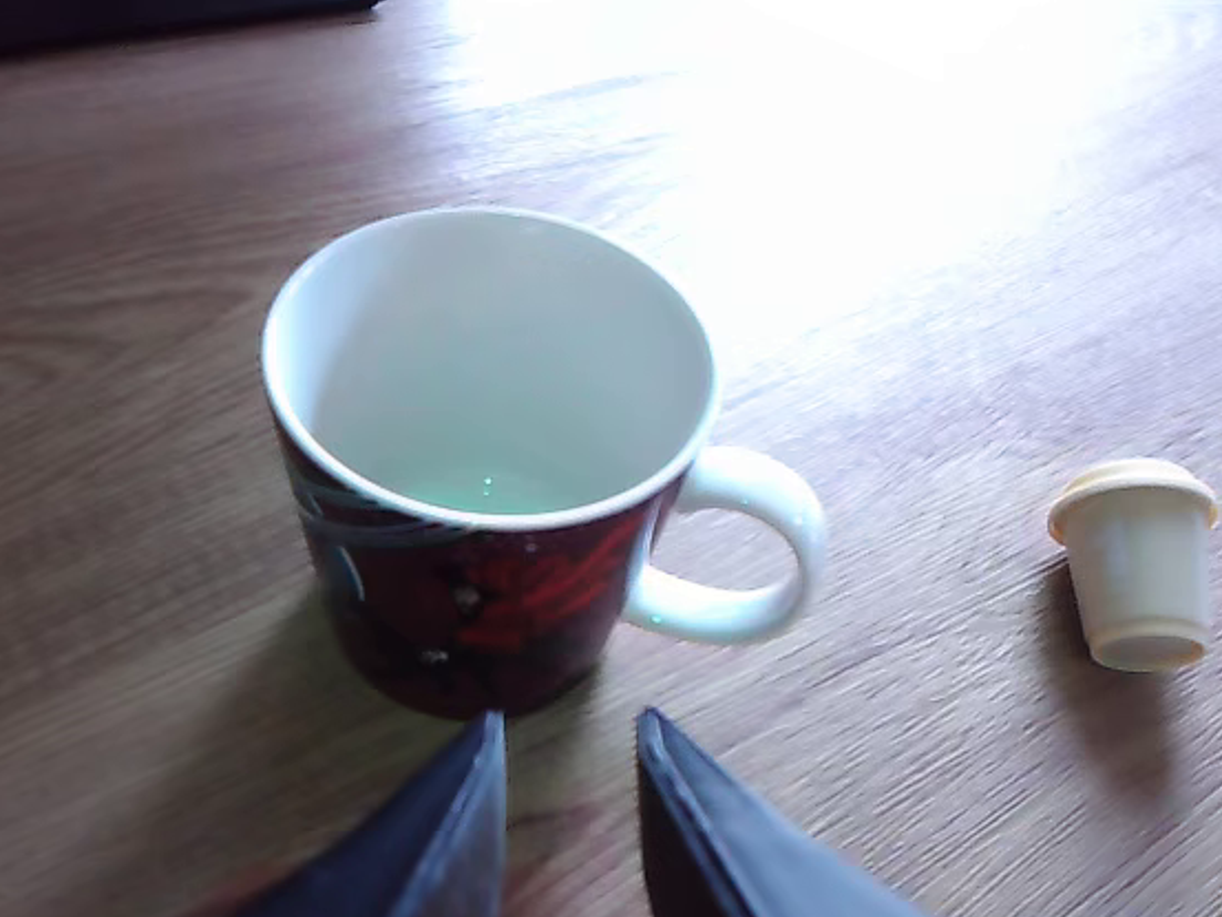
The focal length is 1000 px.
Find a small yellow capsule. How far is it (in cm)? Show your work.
Location: (1139, 564)
Edge pixels: (1133, 458), (1133, 672)
Size in the image = 672 - 458 = 214 px
Actual size ~ 5.1 cm
Distance = focal length * actual size / size in the image = 1000 * 5.1 / 214 = 23.8 cm
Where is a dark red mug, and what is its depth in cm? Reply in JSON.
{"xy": [489, 460], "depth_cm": 25.0}
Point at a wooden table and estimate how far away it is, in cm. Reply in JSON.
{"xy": [54, 423], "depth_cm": 26.3}
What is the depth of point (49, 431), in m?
0.261
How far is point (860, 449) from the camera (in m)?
0.283
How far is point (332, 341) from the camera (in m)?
0.198
